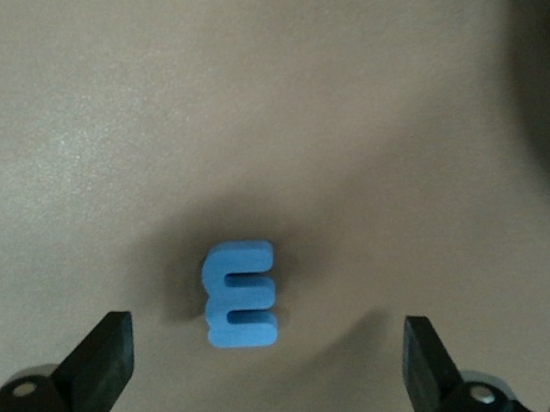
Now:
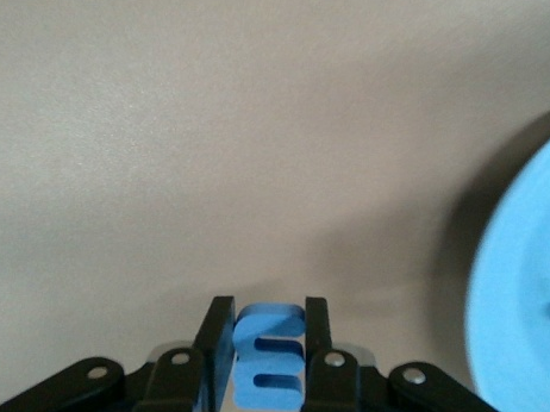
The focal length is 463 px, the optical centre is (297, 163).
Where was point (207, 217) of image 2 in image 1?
[185, 82]
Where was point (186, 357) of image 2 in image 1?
on the gripper
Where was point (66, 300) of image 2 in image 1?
[39, 260]
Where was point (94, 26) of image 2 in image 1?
out of view
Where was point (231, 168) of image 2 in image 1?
[194, 2]
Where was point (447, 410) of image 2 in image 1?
on the gripper
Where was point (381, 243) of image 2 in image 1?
[426, 41]
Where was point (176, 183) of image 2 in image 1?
[128, 49]
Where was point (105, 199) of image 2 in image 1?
[41, 104]
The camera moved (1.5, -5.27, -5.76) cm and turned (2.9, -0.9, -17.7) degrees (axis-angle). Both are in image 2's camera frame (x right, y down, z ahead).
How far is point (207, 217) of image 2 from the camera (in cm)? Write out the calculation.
Match in image 1: (185, 82)
Lens distortion: small
Without the rotation = (185, 82) rotated by (-2.9, 0.9, 17.7) degrees = (219, 77)
Shift in y = 77 - 217 = -140 px
Pixels from centre = 77 - 163 = -86 px
Depth = (focal length * move down - pixels from centre * move ahead) / shift = (463 * (-5.27) - (-86) * (-5.76)) / (-140) = (-2440.01 - 495.36) / (-140) = -2935.37 / (-140) = 21.0 cm
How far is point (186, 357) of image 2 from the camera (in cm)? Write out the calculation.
Match in image 1: it moves with the camera, so can't triangulate
Depth ~ 11.7 cm
